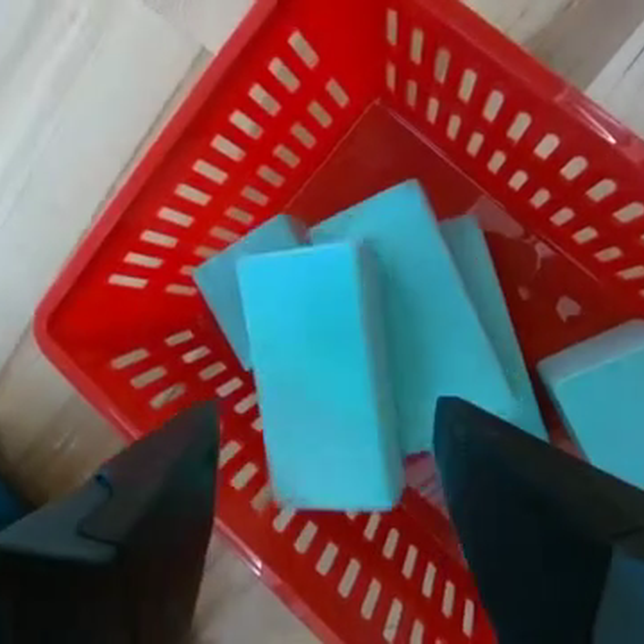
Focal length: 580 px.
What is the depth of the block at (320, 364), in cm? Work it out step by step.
Real size: about 5.4 cm
Edge pixels: (304, 247), (341, 509)
Size in pixels = sqrt((341 - 304)^2 + (509 - 247)^2) = 265 px
Distance = focal length * real size / size in pixels = 580 * 5.4 / 265 = 11.8 cm
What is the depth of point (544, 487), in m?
0.070
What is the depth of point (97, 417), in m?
0.202
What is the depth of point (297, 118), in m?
0.149
